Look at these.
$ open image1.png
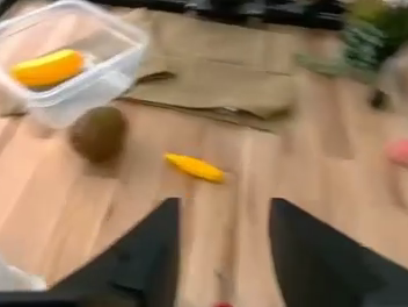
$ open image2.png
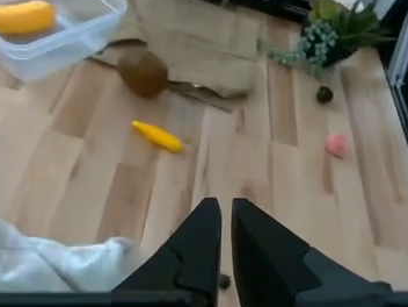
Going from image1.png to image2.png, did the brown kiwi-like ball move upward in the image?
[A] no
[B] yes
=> [B] yes
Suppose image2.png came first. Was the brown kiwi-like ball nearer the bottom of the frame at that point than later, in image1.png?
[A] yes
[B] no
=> [B] no
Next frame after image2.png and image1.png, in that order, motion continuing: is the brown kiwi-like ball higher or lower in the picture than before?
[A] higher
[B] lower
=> [B] lower
